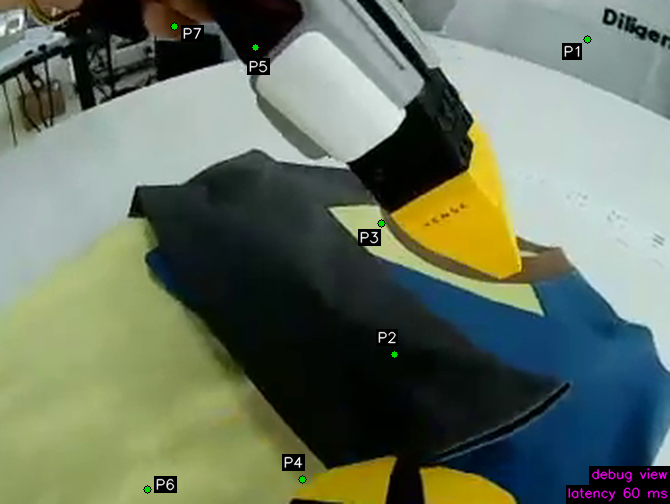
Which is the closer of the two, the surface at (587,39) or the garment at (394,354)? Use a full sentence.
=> Comparing how far the surface at (587,39) and the garment at (394,354) are from the camera, the nearer is the garment at (394,354).
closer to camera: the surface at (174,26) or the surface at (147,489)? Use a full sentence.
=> Looking at the surface at (174,26) and the surface at (147,489), what sits nearer the lens is the surface at (174,26).
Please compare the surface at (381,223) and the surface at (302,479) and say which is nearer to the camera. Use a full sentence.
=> Looking at the surface at (381,223) and the surface at (302,479), the camera sits closer to the surface at (302,479).
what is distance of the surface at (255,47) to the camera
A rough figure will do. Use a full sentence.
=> The depth of the surface at (255,47) is 0.09 m.
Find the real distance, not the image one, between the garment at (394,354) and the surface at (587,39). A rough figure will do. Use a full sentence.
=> The 3D distance between the garment at (394,354) and the surface at (587,39) comes to 1.03 m.
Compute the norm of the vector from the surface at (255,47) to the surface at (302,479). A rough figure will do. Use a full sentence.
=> As the crow flies, the surface at (255,47) to the surface at (302,479) is 0.15 m.
